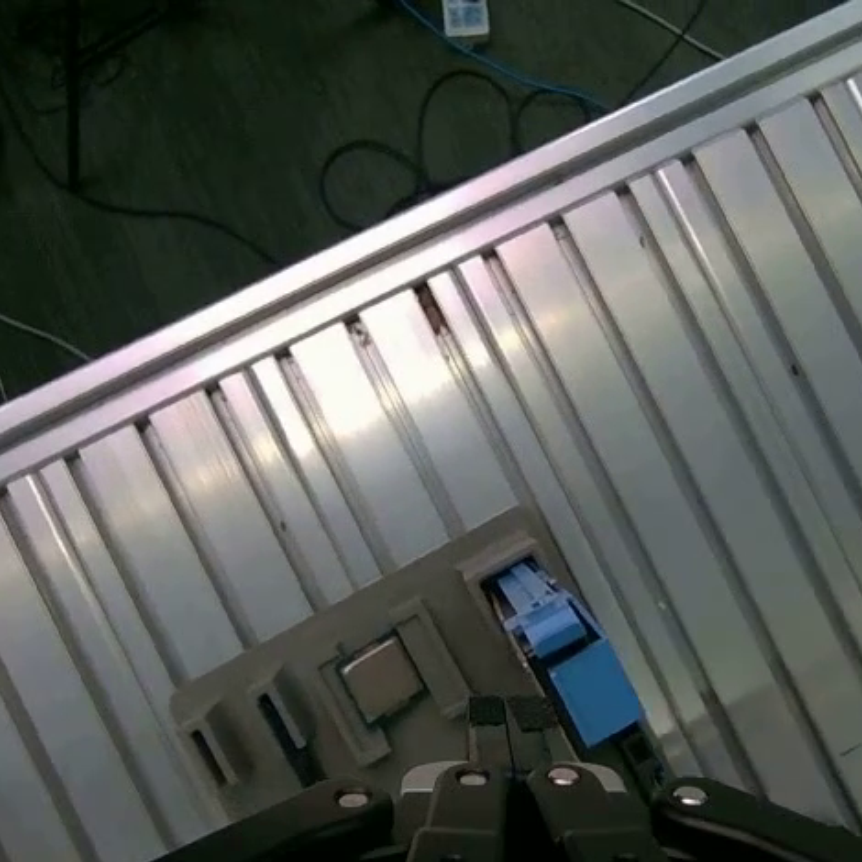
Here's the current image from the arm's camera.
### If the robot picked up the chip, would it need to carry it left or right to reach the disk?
Right

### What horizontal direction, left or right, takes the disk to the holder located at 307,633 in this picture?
Left

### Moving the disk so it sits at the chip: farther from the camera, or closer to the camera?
Farther

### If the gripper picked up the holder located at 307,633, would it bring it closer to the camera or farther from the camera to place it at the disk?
Closer

